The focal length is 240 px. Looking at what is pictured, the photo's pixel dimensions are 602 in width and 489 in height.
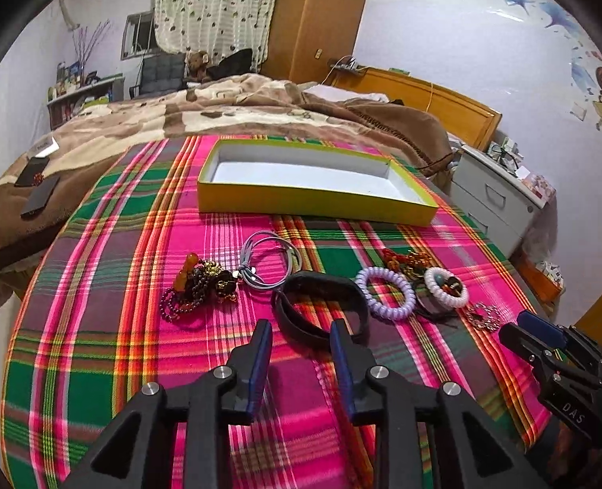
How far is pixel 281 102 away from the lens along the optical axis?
103.9 centimetres

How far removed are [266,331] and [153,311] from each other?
91mm

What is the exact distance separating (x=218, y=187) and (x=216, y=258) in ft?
0.236

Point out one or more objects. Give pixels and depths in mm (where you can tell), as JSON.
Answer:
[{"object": "lilac coil bracelet", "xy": [385, 293]}, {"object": "yellow-green box", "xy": [306, 197], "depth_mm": 240}, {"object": "grey cord", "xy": [266, 263]}, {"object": "black band", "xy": [320, 302]}]

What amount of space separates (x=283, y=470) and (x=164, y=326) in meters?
0.113

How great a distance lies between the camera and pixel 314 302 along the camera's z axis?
0.565ft

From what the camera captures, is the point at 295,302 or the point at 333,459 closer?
the point at 333,459

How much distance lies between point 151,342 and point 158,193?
0.187 metres

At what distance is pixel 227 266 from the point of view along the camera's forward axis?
18.4cm

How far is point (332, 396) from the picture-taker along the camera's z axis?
0.120 m

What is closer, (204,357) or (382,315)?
(204,357)

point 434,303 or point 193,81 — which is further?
point 193,81

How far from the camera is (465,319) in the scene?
182 millimetres

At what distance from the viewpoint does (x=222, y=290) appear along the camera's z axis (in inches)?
5.94

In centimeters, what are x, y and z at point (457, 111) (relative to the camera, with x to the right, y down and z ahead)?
(87.8, -77.6, 102.5)

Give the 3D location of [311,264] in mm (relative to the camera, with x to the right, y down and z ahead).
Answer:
(9, 17, 202)

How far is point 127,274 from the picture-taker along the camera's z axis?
0.155m

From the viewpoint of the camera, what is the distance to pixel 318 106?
43.17 inches
